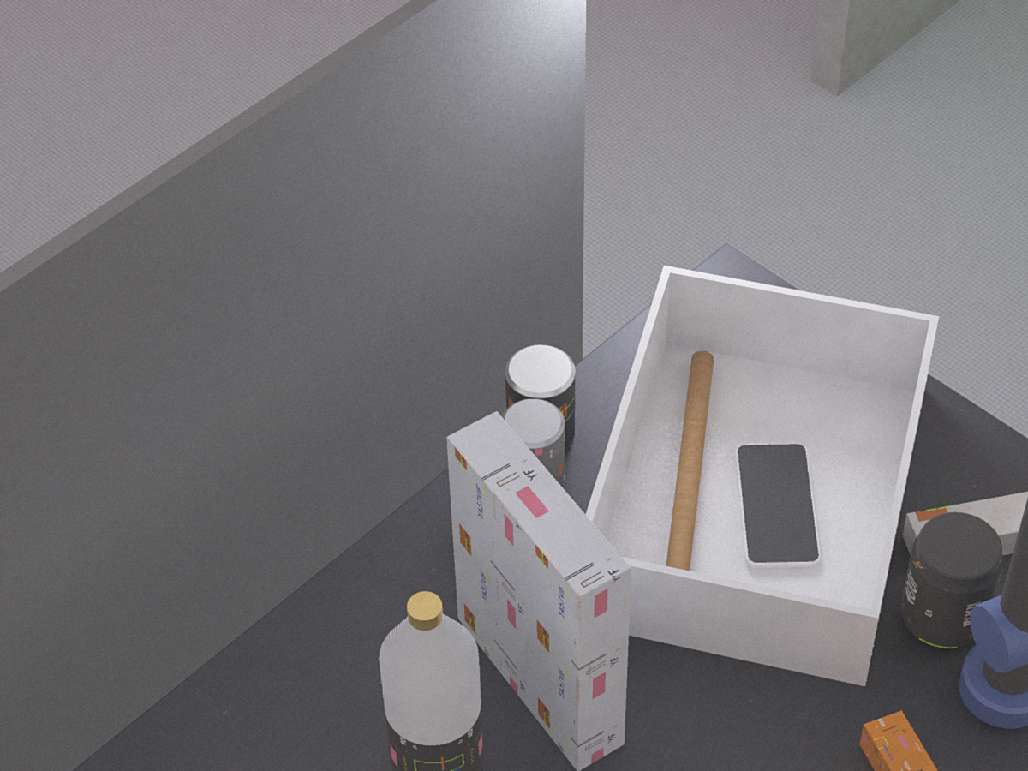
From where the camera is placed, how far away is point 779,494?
92.25 inches

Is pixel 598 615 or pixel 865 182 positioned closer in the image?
pixel 598 615

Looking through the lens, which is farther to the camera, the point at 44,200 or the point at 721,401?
the point at 44,200

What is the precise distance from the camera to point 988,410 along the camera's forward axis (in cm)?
339.4

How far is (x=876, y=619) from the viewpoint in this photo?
2.112 metres

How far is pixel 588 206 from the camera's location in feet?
12.118

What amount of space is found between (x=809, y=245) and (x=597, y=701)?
1.695 metres

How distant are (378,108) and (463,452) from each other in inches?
19.62

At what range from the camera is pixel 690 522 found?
2.304m

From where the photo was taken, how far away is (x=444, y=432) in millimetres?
2846

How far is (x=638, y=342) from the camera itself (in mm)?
2501

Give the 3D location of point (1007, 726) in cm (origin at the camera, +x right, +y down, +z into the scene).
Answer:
(48.2, 33.2, 215.9)

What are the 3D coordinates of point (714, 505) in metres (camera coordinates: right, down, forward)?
(0.212, 0.128, 2.345)

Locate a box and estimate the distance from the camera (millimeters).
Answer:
(540, 589), 1999 millimeters

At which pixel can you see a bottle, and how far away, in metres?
(432, 691), 1.925 metres

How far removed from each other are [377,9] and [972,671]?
220.9cm

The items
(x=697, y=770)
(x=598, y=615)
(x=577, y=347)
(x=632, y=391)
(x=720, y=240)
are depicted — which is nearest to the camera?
(x=598, y=615)

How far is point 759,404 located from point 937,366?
43.06 inches

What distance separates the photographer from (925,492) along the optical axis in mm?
2356
